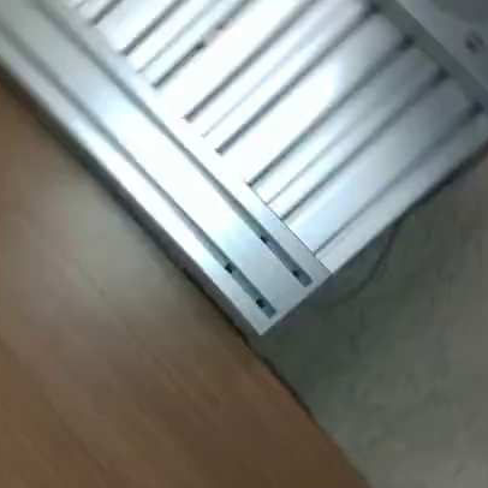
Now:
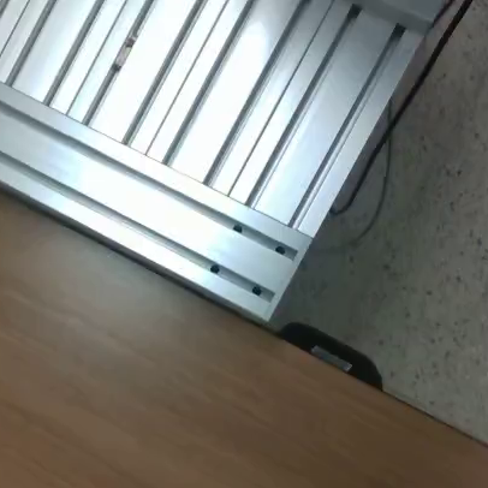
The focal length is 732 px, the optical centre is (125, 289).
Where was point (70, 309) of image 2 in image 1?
[72, 258]
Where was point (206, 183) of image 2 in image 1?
[250, 185]
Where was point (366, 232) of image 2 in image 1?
[345, 300]
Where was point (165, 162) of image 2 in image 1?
[218, 151]
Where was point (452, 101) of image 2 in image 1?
[467, 209]
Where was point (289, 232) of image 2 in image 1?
[311, 260]
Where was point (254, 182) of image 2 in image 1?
[294, 201]
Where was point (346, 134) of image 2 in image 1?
[391, 193]
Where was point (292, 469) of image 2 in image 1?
[226, 481]
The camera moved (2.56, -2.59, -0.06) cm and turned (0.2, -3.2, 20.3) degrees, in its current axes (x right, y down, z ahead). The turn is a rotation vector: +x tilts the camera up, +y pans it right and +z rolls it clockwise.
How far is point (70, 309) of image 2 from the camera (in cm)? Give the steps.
Same point in image 1: (72, 258)
Lens distortion: small
With the camera's turn undone = (72, 258) rotated by (-0.2, 3.2, -20.3) degrees = (105, 274)
Parallax in x = 105 - 70 = 35 px
Pixels from centre = 105 - 125 = -20 px
Depth = (focal length * move right - pixels from centre * move ahead) / parallax = (732 * 2.56 - (-20) * (-0.06)) / 35 = (1873.92 - 1.2) / 35 = 1872.72 / 35 = 53.5 cm
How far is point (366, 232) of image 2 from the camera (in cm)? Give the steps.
Same point in image 1: (345, 300)
Lens distortion: small
With the camera's turn undone = (345, 300) rotated by (-0.2, 3.2, -20.3) degrees = (380, 217)
Parallax in y = 217 - 232 = -15 px
Pixels from centre = 217 - 289 = -72 px
Depth = (focal length * move down - pixels from centre * move ahead) / parallax = (732 * (-2.59) - (-72) * (-0.06)) / (-15) = (-1895.88 - 4.32) / (-15) = -1900.2 / (-15) = 126.7 cm
